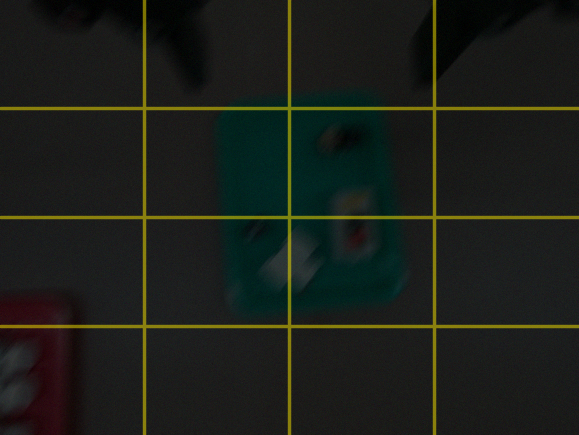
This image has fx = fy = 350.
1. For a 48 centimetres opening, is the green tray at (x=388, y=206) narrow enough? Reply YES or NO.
YES
